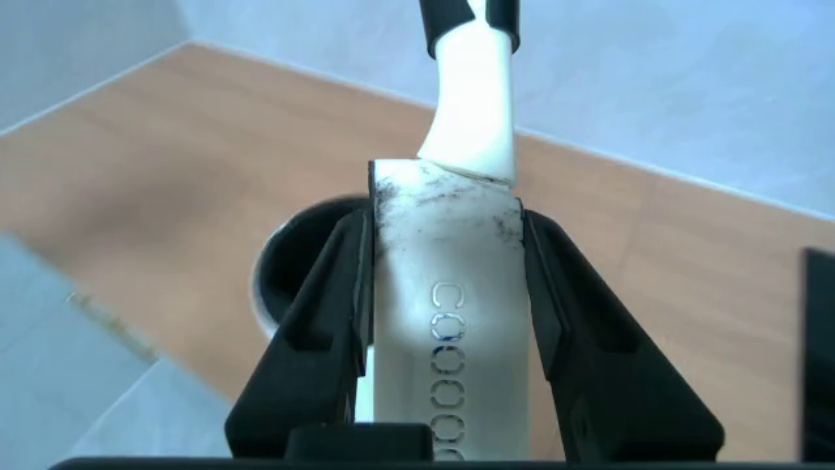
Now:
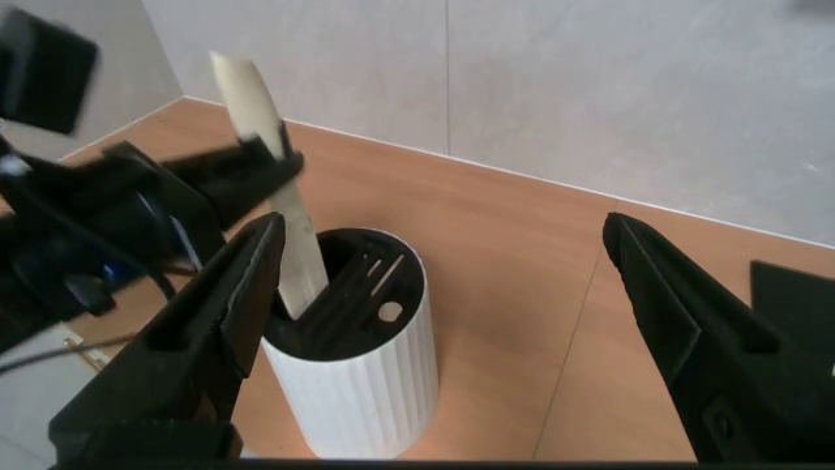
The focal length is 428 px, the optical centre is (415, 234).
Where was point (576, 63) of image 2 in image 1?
[628, 14]
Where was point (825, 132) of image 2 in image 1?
out of view
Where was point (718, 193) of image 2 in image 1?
[772, 170]
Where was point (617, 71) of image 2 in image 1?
[676, 25]
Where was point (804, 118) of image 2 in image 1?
out of view
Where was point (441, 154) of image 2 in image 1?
hidden
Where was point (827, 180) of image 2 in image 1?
out of view
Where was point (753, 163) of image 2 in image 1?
[821, 138]
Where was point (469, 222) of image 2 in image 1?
hidden
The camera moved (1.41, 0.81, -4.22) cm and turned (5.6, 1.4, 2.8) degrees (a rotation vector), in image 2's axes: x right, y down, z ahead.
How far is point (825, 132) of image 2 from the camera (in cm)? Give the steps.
Match in image 1: out of view, so can't triangulate
Estimated depth ≈ 53.7 cm
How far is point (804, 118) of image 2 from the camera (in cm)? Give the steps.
Match in image 1: out of view, so can't triangulate
Estimated depth ≈ 53.7 cm
